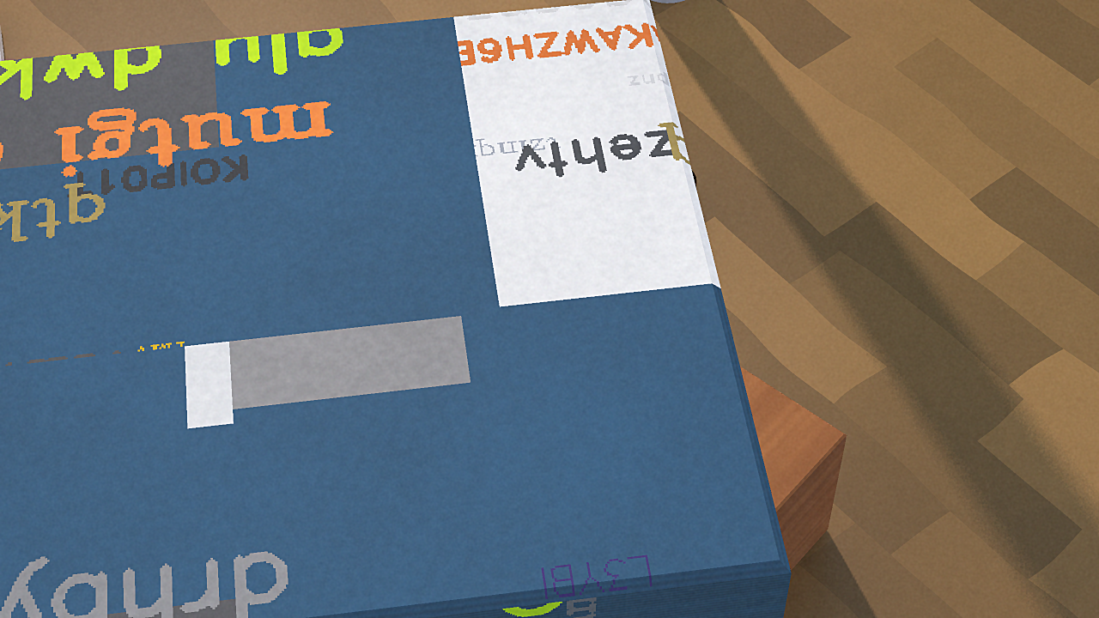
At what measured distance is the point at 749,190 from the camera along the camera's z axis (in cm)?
38.2

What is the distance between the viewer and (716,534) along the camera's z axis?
15.2cm

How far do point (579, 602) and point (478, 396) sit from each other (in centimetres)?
2.0

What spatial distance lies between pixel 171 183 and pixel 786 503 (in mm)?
155

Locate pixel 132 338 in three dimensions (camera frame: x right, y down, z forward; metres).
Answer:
(-0.034, 0.002, 0.163)

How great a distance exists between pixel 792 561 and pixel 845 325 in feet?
0.173

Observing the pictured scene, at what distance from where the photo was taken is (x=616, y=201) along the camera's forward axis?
0.172 m

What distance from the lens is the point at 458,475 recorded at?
6.10 inches

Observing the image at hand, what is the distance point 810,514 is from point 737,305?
0.182 feet

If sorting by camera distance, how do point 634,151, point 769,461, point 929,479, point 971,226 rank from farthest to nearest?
point 971,226, point 929,479, point 769,461, point 634,151

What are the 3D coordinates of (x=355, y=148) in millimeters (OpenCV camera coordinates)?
(-17, -14, 176)

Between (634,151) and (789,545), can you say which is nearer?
(634,151)

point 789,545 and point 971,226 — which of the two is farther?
point 971,226

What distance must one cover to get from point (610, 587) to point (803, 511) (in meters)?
0.171

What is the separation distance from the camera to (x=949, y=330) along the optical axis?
14.22 inches

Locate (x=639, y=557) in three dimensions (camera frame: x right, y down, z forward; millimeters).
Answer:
(7, 19, 150)

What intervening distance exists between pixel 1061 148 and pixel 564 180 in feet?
0.776

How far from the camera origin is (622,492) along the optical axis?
15.4 centimetres

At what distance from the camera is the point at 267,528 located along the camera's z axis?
152 mm

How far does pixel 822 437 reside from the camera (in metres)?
0.313

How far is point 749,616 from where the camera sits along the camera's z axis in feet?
0.508

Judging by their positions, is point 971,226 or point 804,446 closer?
point 804,446

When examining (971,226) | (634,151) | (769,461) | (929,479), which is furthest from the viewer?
(971,226)
